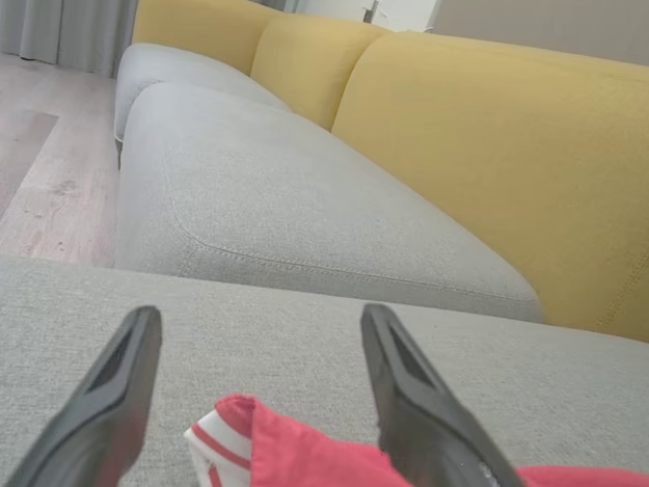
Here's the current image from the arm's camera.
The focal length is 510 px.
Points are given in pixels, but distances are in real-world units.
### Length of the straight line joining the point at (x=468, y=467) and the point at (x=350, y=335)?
About 28.2cm

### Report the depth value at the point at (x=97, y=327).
About 26.1cm

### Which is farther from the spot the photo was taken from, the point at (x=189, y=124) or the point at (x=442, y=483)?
The point at (x=189, y=124)

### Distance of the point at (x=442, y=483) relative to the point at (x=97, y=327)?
About 23.7cm

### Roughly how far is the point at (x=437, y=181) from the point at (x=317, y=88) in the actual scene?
About 81.5cm

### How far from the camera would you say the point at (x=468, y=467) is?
About 7.0cm

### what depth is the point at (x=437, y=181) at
About 110.9cm

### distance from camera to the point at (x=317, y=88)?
About 177.2cm

